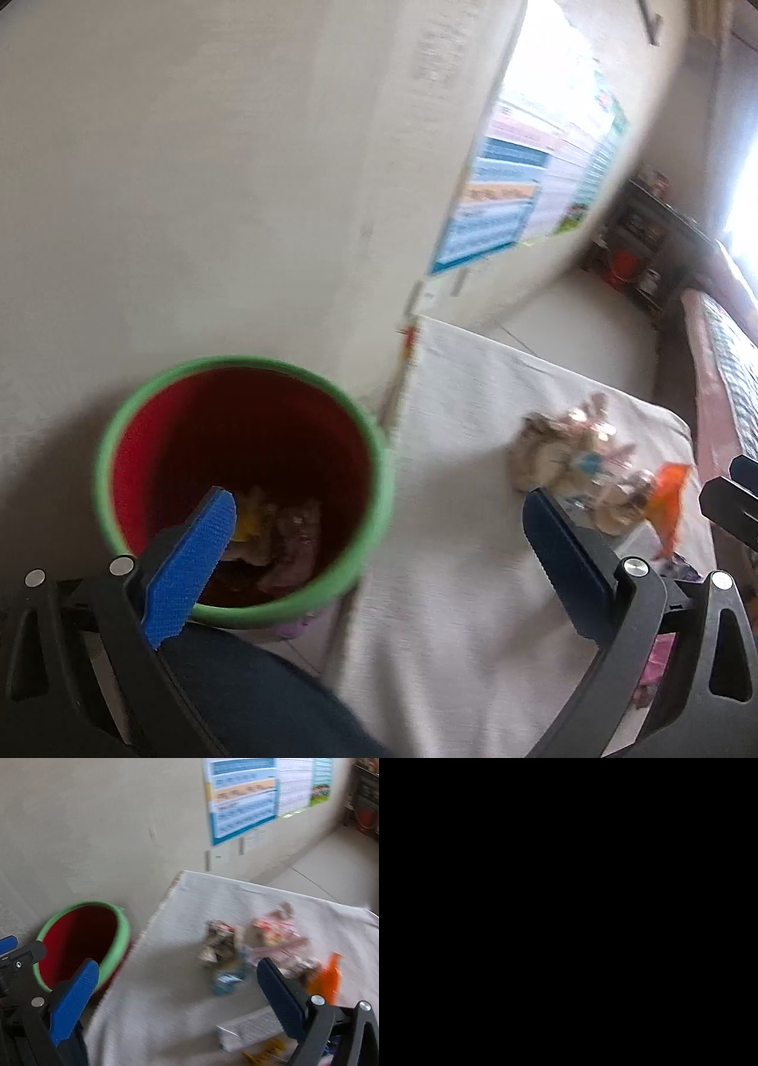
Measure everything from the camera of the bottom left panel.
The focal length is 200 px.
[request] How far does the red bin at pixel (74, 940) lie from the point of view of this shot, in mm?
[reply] 457 millimeters
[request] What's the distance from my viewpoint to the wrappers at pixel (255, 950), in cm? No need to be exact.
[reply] 28 centimeters
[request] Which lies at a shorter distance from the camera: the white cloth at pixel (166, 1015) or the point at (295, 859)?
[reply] the white cloth at pixel (166, 1015)
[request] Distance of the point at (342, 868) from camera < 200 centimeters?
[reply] yes
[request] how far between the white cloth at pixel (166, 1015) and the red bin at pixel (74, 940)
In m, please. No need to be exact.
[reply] 0.34 meters
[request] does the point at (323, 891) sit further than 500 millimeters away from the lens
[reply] yes
